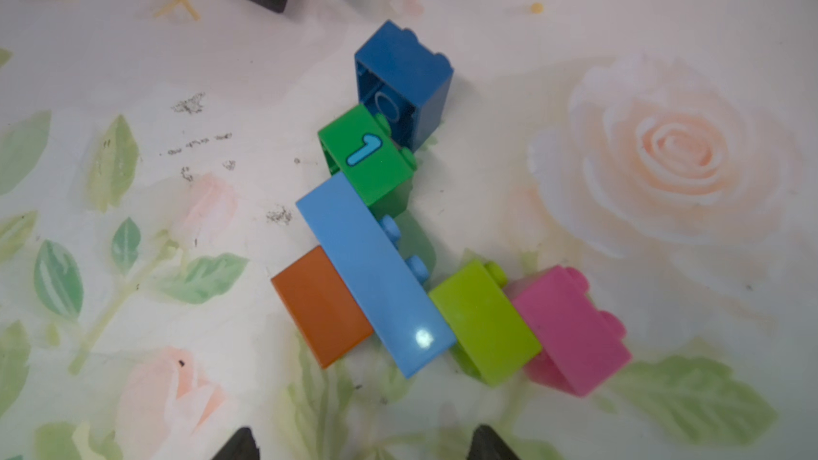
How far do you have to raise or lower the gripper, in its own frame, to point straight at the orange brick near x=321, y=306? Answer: Up by 2.9 cm
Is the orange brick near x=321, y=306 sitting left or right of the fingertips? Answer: Left
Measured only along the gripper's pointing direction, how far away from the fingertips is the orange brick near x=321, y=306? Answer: 2.2 cm
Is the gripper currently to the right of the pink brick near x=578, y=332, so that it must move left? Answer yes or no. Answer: No
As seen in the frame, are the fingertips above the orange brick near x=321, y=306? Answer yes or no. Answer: No
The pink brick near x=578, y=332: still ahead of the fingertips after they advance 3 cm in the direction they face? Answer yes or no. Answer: No
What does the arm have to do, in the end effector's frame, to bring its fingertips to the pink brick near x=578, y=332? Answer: Right by 6.2 cm; up by 2.7 cm; forward by 1.3 cm
